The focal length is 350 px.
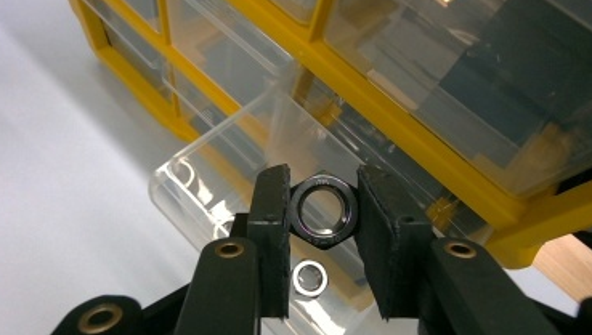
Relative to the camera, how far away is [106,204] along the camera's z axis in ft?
1.050

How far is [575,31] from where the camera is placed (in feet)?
0.324

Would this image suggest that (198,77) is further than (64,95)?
No

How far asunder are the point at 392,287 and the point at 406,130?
9.2cm

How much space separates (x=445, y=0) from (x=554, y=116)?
0.174ft

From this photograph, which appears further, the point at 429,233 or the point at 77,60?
the point at 77,60

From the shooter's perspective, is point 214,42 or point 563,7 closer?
point 563,7

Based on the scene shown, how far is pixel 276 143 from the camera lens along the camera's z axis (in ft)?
0.596

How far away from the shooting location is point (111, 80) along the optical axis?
1.258ft

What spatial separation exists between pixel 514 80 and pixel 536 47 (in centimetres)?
1.3

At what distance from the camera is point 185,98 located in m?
0.280

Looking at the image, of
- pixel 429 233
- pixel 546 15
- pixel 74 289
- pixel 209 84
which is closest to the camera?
pixel 429 233

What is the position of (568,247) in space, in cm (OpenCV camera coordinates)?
(33.9, 10.0, 43.1)

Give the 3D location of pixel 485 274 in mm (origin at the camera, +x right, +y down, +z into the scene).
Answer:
(34, 20, 63)

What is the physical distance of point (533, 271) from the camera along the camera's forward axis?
379 mm

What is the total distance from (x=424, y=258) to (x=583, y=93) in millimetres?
80

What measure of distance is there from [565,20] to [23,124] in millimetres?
421

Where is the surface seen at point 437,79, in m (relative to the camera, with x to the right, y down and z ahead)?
(0.055, -0.035, 0.138)

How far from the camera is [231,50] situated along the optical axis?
0.719 ft

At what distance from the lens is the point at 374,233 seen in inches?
3.40

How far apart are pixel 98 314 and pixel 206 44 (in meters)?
0.208

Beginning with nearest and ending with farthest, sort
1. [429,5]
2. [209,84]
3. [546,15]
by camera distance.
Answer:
[546,15] → [429,5] → [209,84]

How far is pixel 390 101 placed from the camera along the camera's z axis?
0.158 m
